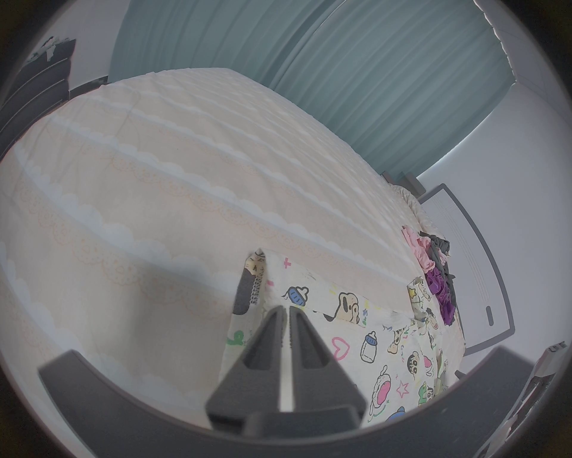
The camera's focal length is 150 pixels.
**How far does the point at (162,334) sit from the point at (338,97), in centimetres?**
Roughly 145.3 centimetres.

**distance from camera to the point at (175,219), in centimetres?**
It's 10.2 centimetres away.

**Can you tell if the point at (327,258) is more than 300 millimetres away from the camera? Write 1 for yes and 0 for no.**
0

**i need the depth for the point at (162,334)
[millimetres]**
62 millimetres or so.

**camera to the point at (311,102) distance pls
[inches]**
Its depth is about 38.5 inches.

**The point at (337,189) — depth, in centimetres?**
30.9 centimetres.

